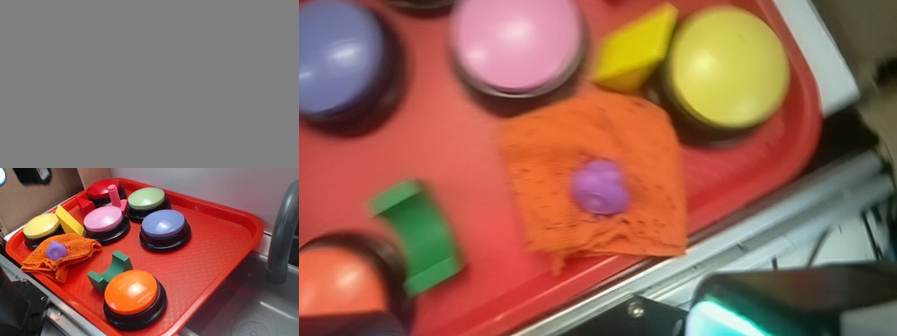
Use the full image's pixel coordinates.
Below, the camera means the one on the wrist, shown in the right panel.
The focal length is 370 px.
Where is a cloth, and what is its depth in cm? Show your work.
Location: (545, 152)
Edges: (514, 190), (680, 166)
Size in pixels = √((680 − 514)² + (190 − 166)²) = 168 px
Actual size ≈ 9.8 cm
Distance from the camera = focal length × actual size ÷ size in pixels = 370 × 9.8 ÷ 168 = 21.6 cm
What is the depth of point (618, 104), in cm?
21.2
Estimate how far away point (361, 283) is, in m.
0.202
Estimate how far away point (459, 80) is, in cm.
22.8
